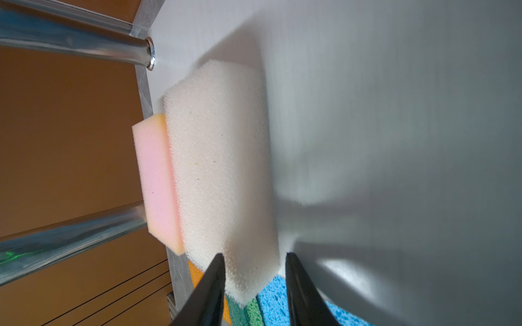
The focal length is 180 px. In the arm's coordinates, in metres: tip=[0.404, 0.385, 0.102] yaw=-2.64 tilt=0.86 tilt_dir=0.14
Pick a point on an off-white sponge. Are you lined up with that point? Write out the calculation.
Off-white sponge: at (220, 169)
Spot straight below the gripper: (252, 262)
Gap right in the image: about -0.014 m
Gap up in the image: about 0.045 m
Image right, in the arm's axes = (cos(yaw), sin(yaw)) = (cos(-2.64), sin(-2.64)) = (-0.877, -0.481)
Image up, in the arm's axes = (-sin(yaw), cos(yaw)) = (0.481, -0.877)
Move = gap right * image right + gap up * image up = -0.014 * (-0.877, -0.481) + 0.045 * (0.481, -0.877) = (0.034, -0.033) m
Target = tip + move = (0.404, 0.385) + (0.034, -0.033) = (0.438, 0.352) m
Distance to move = sqrt(0.034^2 + (-0.033)^2) = 0.047 m
Lined up (within 0.02 m)? 0.047 >= 0.02, so no
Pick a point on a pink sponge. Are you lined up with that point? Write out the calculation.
Pink sponge: at (156, 181)
Spot straight below the gripper: (252, 262)
Gap right in the image: about -0.098 m
Gap up in the image: about 0.021 m
Image right, in the arm's axes = (cos(yaw), sin(yaw)) = (cos(-2.64), sin(-2.64)) = (-0.877, -0.481)
Image up, in the arm's axes = (-sin(yaw), cos(yaw)) = (0.481, -0.877)
Move = gap right * image right + gap up * image up = -0.098 * (-0.877, -0.481) + 0.021 * (0.481, -0.877) = (0.096, 0.029) m
Target = tip + move = (0.404, 0.385) + (0.096, 0.029) = (0.500, 0.414) m
Distance to move = sqrt(0.096^2 + 0.029^2) = 0.100 m
Lined up (within 0.02 m)? 0.100 >= 0.02, so no
